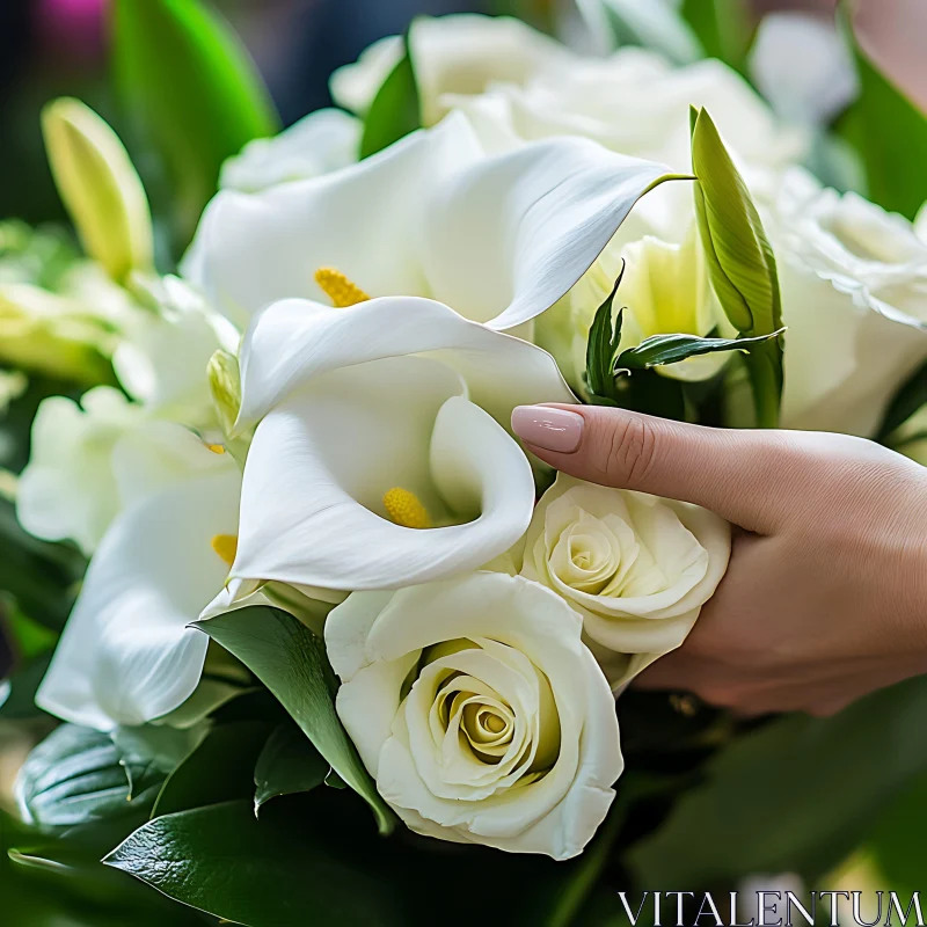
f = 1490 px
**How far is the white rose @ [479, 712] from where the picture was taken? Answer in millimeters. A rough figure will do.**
About 274 millimetres.

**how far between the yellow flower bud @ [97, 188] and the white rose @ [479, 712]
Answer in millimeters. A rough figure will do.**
About 186 millimetres.

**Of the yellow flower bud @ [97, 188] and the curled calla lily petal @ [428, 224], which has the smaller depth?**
The curled calla lily petal.

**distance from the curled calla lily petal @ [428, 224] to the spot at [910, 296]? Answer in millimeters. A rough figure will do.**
About 101 millimetres.

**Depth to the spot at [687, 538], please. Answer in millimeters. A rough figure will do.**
About 277 millimetres.

